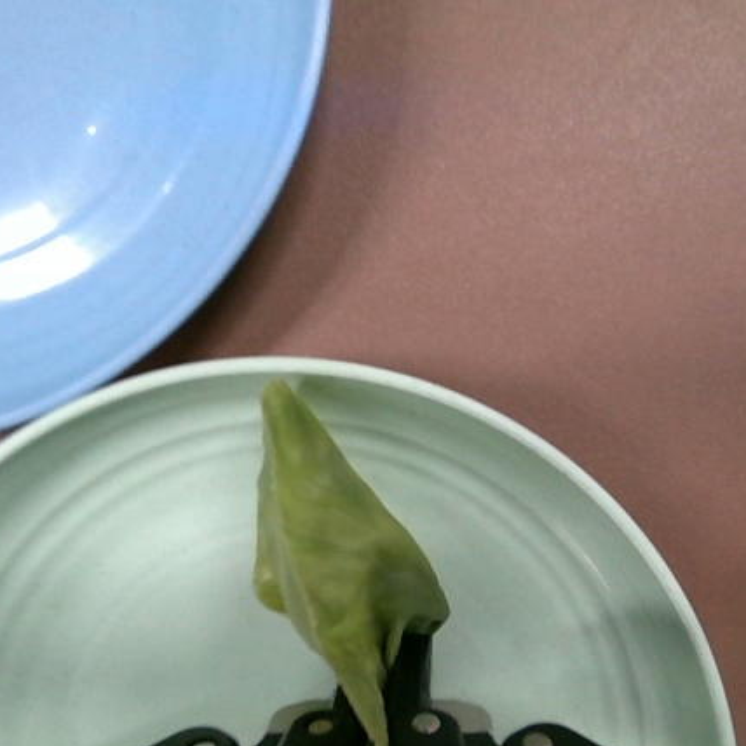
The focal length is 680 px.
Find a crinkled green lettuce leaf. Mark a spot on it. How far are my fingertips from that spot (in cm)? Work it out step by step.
Where the fingertips would meet: pixel (390, 666), depth: about 16.4 cm
Crinkled green lettuce leaf: pixel (340, 563), depth: about 12.0 cm
Ahead = object depth - fingertip depth = 12.0 - 16.4 = -4.4 cm
Right of the fingertips: about -0.6 cm
Down from the fingertips: about -3.4 cm
Straight-line distance = sqrt(ahead^2 + right^2 + down^2) = sqrt((-4.4)^2 + (-0.6)^2 + (-3.4)^2) = 5.6 cm
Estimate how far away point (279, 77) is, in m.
0.139
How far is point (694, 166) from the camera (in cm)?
15.8
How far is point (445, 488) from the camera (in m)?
0.157
